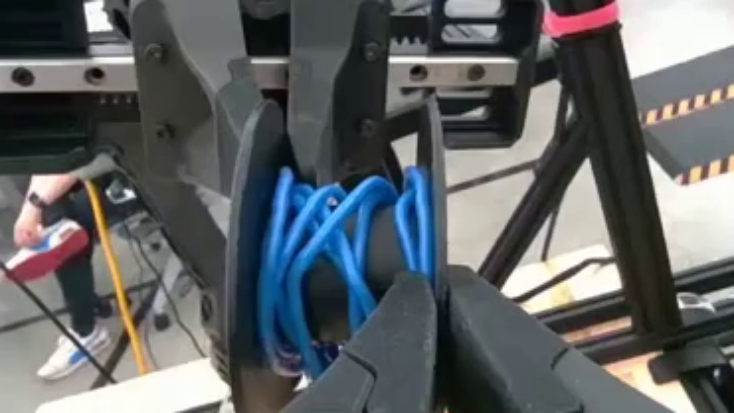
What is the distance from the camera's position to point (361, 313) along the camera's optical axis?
11.1cm

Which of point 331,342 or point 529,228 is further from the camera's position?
point 529,228

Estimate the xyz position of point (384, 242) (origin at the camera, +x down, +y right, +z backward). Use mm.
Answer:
(6, 3, -117)

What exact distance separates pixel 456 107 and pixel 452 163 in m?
2.563

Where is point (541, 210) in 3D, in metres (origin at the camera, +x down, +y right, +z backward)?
(0.003, 0.141, -0.517)

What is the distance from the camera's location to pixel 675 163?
2.195 meters

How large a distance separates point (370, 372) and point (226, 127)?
0.337 ft

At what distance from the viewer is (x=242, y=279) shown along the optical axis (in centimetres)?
11.1

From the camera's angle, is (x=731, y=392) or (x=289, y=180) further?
(x=731, y=392)

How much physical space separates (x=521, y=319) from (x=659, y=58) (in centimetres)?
332.3

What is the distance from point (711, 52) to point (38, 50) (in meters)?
3.234

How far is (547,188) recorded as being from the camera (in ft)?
1.671

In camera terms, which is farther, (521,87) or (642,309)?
(642,309)

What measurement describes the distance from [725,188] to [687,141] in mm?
370

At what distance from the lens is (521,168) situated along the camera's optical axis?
2525 millimetres

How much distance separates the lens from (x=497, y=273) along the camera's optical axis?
544 mm

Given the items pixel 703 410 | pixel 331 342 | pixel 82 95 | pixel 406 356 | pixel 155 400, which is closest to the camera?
pixel 406 356

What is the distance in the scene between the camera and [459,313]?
8.8cm

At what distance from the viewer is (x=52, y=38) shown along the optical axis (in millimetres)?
190

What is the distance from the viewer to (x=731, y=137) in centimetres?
221.0

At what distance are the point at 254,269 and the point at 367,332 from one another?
0.043m

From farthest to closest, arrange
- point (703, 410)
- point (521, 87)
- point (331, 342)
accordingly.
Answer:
point (703, 410) > point (521, 87) > point (331, 342)

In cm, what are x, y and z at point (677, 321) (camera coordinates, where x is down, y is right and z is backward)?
(10.0, 27.1, -55.3)
